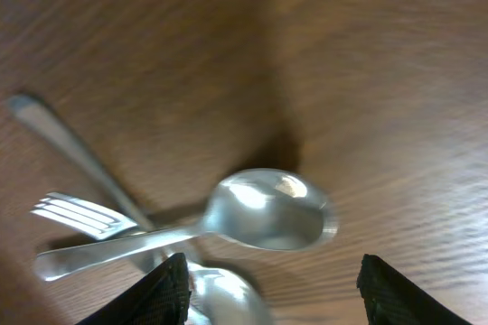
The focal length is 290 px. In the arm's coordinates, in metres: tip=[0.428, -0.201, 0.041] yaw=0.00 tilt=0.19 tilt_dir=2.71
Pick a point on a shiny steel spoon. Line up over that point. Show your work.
Shiny steel spoon: at (268, 212)
Where the gripper would land: (288, 209)
Gap right in the picture ≈ -0.009 m
Gap up in the picture ≈ -0.002 m
Picture right, in the arm's axes = (cos(yaw), sin(yaw)) = (cos(0.00), sin(0.00)) = (1.000, 0.000)
Picture up, in the arm's axes = (-sin(yaw), cos(yaw)) = (0.000, 1.000)
Move = gap right * picture right + gap up * picture up = -0.009 * (1.000, 0.000) + (-0.002) * (0.000, 1.000) = (-0.009, -0.002) m
New position = tip + move = (0.428, -0.201) + (-0.009, -0.002) = (0.419, -0.203) m
Length of the move = sqrt((-0.009)^2 + (-0.002)^2) = 0.009 m
Lined up before moving (within 0.02 m)? 0.009 < 0.02, so yes
